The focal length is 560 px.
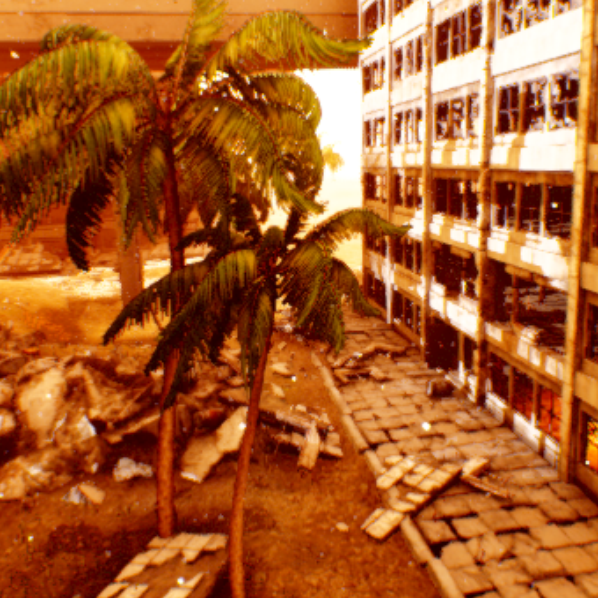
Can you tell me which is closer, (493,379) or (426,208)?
(493,379)

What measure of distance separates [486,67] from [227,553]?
1616 cm

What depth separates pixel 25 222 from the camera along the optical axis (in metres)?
7.79

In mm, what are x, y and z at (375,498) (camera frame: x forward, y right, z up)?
(15951, 2121, -5493)

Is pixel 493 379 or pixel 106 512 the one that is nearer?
pixel 106 512

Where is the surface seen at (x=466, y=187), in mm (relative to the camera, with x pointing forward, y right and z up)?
(20833, 6284, 4219)

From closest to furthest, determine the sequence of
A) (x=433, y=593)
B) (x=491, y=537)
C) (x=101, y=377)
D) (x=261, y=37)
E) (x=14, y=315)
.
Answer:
(x=261, y=37) → (x=433, y=593) → (x=491, y=537) → (x=101, y=377) → (x=14, y=315)

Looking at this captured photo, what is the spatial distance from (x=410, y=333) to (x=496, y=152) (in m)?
11.8

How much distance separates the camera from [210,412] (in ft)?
59.0

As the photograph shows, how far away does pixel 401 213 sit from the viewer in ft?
90.8

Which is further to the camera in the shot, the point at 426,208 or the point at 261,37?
the point at 426,208

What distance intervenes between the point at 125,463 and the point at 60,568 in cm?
388

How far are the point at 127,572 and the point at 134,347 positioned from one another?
14074 millimetres

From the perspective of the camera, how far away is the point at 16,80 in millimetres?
7487

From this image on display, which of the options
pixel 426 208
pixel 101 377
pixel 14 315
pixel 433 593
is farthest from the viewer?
pixel 14 315

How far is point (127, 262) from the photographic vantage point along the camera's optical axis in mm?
38796

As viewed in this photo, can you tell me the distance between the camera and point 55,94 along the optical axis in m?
7.81

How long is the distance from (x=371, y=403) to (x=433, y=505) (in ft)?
21.2

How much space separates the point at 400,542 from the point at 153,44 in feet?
101

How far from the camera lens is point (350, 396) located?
22.4 meters

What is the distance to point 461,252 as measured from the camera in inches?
853

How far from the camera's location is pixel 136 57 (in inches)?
376

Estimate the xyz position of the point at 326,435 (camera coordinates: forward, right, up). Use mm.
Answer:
(18820, 896, -4439)
